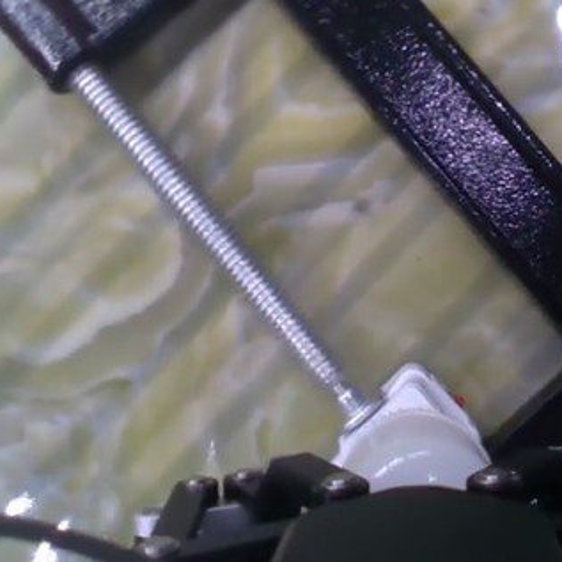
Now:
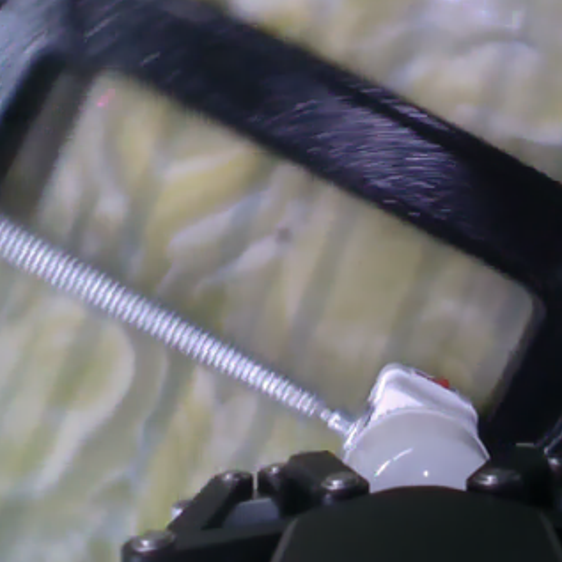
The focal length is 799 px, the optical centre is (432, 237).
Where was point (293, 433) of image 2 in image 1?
[301, 393]
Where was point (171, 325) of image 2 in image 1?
[229, 250]
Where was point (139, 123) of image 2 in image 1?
[275, 52]
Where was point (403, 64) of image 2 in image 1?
[539, 93]
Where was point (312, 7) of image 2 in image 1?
[478, 9]
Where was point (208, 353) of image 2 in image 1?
[252, 290]
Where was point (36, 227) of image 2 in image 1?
[143, 112]
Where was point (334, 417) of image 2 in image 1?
[345, 394]
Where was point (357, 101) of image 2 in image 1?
[482, 110]
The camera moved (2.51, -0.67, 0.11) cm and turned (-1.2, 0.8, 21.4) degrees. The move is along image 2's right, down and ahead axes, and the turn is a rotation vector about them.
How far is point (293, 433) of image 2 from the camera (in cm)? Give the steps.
Same point in image 1: (301, 393)
Lens distortion: small
With the camera's turn undone = (301, 393) rotated by (1.2, -0.8, -21.4) degrees = (353, 415)
Shift in x = 353 - 293 = 60 px
Pixels from centre = 353 - 432 = -79 px
Depth = (focal length * move right - pixels from centre * move ahead) / shift = (799 * 2.51 - (-79) * 0.11) / 60 = (2005.49 - (-8.69)) / 60 = 2014.18 / 60 = 33.6 cm
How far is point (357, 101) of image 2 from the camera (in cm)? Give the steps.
Same point in image 1: (482, 110)
Lens distortion: small
With the camera's turn undone = (482, 110) rotated by (1.2, -0.8, -21.4) degrees = (418, 86)
Shift in x = 418 - 357 = 61 px
Pixels from centre = 418 - 432 = -14 px
Depth = (focal length * move right - pixels from centre * move ahead) / shift = (799 * 2.51 - (-14) * 0.11) / 61 = (2005.49 - (-1.54)) / 61 = 2007.03 / 61 = 32.9 cm
